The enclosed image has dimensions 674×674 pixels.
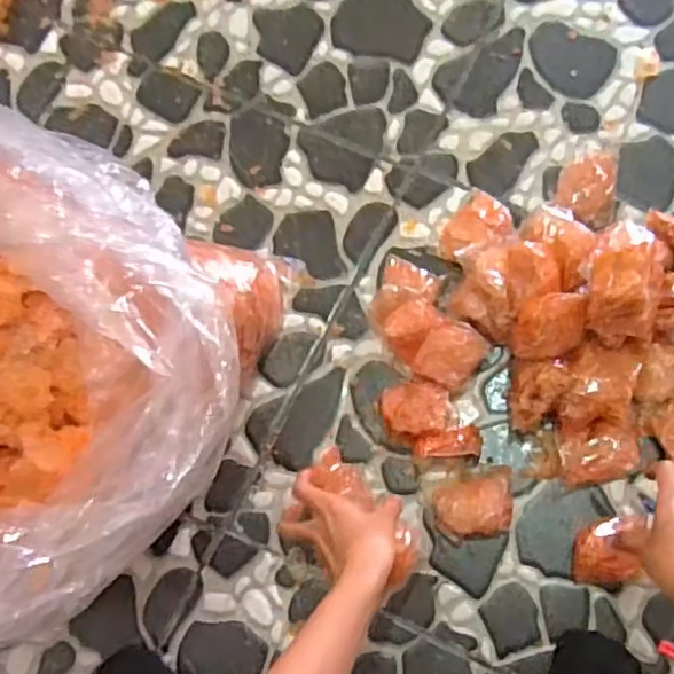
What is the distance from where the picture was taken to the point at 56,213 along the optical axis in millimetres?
422

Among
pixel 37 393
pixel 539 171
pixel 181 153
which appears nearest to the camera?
pixel 37 393

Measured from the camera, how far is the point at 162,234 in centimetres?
48.0

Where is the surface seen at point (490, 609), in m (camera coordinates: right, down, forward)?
(0.138, 0.243, 0.587)

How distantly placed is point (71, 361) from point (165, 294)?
9.2 centimetres

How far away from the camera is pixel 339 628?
0.415m

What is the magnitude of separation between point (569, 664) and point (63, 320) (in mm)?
475

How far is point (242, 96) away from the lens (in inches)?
30.82

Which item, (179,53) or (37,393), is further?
(179,53)

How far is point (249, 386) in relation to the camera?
2.262 feet

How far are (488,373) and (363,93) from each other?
1.033 feet

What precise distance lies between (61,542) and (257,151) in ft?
1.584

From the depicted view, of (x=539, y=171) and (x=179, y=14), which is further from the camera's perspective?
(x=179, y=14)

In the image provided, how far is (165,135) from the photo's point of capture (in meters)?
0.787

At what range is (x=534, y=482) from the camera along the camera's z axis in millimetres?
611

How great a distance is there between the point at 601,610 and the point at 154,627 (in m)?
0.401

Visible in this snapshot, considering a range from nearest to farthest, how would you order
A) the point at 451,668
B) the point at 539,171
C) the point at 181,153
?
the point at 451,668 < the point at 539,171 < the point at 181,153

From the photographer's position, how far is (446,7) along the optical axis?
0.759 m

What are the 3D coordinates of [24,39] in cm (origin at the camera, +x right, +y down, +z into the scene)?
(-32.2, -30.7, 84.9)

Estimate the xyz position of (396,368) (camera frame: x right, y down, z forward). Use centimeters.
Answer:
(6.1, 3.4, 66.5)

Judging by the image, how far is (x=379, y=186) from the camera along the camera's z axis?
0.725 metres

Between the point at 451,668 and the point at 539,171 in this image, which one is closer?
the point at 451,668

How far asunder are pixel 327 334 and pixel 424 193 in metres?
0.169
